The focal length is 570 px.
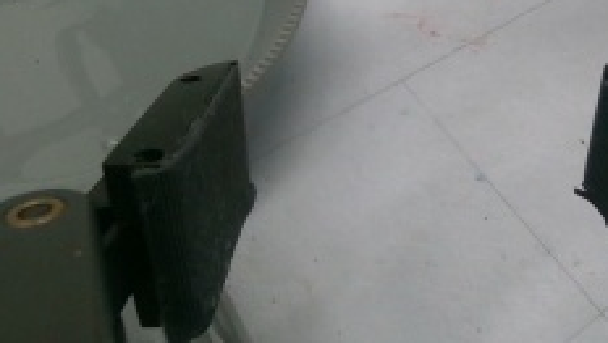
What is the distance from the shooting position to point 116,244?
0.272 ft

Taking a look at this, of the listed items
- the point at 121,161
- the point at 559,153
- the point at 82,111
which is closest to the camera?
the point at 121,161

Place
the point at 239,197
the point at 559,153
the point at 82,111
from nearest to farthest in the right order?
the point at 239,197 → the point at 559,153 → the point at 82,111

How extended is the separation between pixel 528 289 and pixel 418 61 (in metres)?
0.083

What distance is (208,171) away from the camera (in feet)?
0.303

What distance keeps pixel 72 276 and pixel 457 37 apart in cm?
15.8

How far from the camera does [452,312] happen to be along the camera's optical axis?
0.149 meters

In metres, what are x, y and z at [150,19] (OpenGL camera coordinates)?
(-0.052, 0.053, -0.206)

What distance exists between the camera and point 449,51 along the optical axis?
19.0 cm

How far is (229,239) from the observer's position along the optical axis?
0.105m

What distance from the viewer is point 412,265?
0.511 feet

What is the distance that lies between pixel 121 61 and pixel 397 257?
11.3 cm

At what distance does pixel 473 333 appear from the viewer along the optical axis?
145 mm

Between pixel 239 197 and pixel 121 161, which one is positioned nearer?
pixel 121 161

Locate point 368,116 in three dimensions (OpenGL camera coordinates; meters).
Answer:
(0.021, 0.018, -0.180)

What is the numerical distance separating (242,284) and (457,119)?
82mm

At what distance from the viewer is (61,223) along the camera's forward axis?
78mm

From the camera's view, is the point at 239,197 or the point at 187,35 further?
the point at 187,35

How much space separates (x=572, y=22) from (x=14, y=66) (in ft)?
0.627

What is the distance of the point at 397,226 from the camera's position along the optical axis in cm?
16.2

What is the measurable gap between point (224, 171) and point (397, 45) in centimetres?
11.1

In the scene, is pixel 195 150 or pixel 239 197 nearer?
pixel 195 150

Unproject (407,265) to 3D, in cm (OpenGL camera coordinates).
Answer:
(2.9, -2.6, -15.6)
